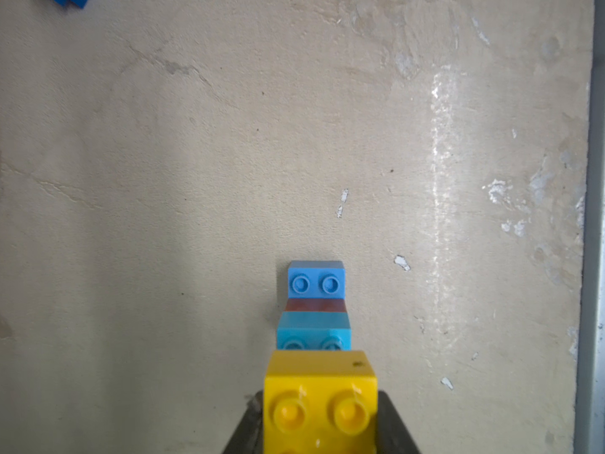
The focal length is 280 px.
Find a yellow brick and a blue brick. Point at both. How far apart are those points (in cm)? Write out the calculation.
Yellow brick: pixel (321, 397), depth ≈ 7.3 cm
Blue brick: pixel (316, 279), depth ≈ 14.9 cm
Offset in the image plane ≈ 2.0 cm
Depth offset = 14.9 − 7.3 = 7.6 cm
Total distance = √(offset in the image plane² + depth offset²) = √(2.0² + 7.6²) = 7.9 cm
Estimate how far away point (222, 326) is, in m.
0.172
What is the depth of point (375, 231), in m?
0.167
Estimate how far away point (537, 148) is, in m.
0.163
